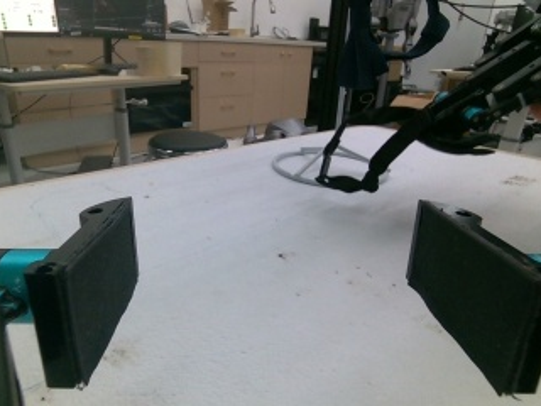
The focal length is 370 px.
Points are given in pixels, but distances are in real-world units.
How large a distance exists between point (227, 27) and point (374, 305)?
3.234 metres

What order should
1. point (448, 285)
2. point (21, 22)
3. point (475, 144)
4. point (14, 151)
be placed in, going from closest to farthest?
point (448, 285), point (475, 144), point (21, 22), point (14, 151)

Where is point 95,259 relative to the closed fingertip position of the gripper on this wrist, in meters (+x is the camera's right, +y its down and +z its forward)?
(-0.035, 0.004, -0.042)

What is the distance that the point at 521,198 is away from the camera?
40.1cm

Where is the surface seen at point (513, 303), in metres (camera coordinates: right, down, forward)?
(0.043, 0.018, 0.069)

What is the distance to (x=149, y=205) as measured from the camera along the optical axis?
1.061 feet

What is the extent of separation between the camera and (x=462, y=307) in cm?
8.3

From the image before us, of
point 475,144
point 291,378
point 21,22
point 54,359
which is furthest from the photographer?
point 21,22

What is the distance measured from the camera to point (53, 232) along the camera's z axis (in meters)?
0.264

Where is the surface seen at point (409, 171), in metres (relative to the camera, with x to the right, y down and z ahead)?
(0.169, -0.038, 0.466)

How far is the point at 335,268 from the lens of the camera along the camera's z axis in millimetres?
250

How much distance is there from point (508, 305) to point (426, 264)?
0.026 m

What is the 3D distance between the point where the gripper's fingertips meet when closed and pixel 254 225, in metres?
0.187

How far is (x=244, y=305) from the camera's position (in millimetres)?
207

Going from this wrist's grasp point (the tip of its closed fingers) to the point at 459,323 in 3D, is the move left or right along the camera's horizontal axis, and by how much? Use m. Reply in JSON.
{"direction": "right", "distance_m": 0.042}

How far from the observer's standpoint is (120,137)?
1.926 meters

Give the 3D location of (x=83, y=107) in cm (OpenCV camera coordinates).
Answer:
(-120.9, -61.8, 226.5)

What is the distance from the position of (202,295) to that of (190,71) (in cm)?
284.1

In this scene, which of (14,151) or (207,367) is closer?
(207,367)

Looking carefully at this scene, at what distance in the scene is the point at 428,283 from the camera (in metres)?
0.096

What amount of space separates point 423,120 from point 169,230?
0.678 feet

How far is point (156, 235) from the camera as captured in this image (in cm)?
27.2

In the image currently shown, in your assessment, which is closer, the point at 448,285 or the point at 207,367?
the point at 448,285

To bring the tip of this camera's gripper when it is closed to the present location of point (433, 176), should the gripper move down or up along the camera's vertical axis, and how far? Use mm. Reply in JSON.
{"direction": "up", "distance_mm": 38}

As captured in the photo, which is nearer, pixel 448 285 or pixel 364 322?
pixel 448 285

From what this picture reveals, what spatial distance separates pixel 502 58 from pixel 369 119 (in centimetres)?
11.2

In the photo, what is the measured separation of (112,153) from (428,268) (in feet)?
8.611
